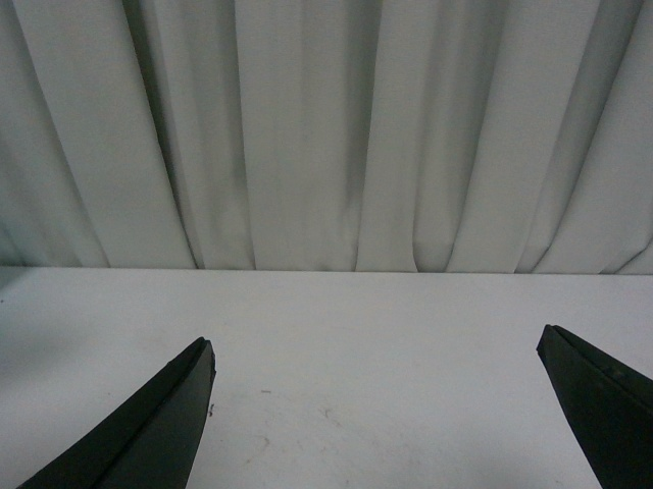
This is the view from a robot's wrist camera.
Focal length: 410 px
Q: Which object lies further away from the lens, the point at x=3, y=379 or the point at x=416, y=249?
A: point at x=416, y=249
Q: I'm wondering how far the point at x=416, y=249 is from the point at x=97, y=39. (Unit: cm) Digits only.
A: 45.3
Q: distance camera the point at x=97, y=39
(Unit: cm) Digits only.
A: 42.0
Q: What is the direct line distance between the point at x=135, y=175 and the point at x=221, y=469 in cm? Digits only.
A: 36.4
